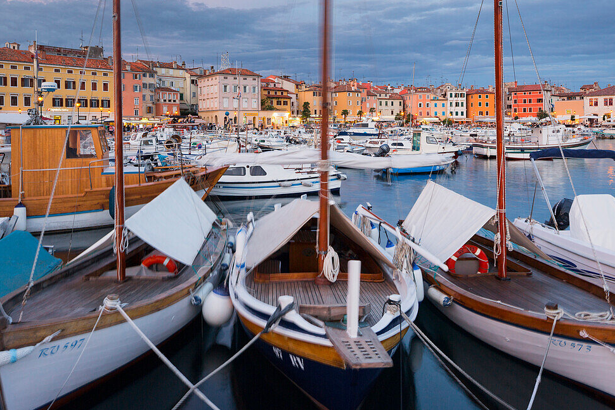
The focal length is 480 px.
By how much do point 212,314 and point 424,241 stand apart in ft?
15.3

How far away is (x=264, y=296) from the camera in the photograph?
7.30 m

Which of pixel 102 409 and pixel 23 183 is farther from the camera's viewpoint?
pixel 23 183

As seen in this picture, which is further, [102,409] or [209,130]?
[209,130]

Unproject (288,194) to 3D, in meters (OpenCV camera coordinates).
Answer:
(-1.02, -0.54, 26.03)

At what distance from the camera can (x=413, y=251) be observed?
862cm

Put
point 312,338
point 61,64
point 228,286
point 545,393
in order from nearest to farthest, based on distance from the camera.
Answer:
point 312,338 < point 545,393 < point 228,286 < point 61,64

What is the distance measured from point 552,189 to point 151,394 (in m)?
30.4

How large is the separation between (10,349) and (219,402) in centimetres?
296

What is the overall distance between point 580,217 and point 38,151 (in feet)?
49.9

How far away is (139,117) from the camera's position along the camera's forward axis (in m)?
61.0

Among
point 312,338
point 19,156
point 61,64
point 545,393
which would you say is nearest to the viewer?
point 312,338

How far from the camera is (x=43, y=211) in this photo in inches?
595

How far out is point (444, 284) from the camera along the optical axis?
865 cm

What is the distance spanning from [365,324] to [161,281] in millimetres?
4149

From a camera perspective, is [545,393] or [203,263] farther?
[203,263]

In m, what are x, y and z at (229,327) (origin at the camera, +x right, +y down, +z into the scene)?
(-1.57, 2.47, 9.59)

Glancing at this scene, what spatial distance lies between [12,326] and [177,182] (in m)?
5.16

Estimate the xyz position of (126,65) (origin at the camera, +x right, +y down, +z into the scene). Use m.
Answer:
(-25.50, -19.62, 67.84)

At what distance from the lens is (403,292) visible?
737 centimetres

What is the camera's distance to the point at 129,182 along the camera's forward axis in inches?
701

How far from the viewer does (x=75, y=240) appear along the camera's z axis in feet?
52.5

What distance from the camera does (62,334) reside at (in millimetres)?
5825
